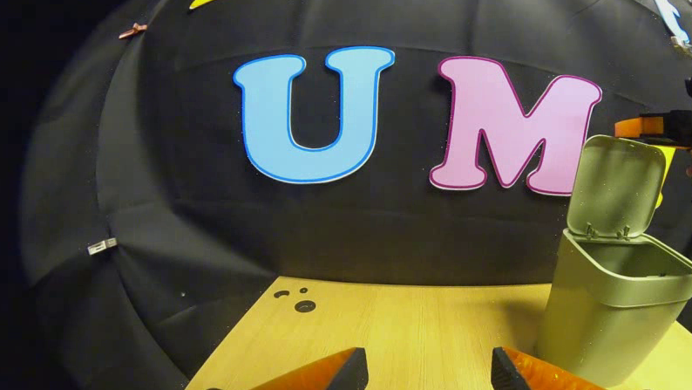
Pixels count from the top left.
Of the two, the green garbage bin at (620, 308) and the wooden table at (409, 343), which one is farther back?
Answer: wooden table
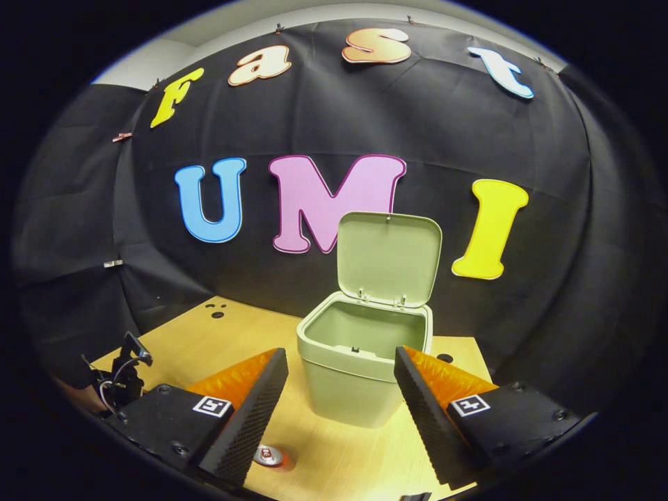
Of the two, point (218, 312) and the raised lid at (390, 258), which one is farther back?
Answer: point (218, 312)
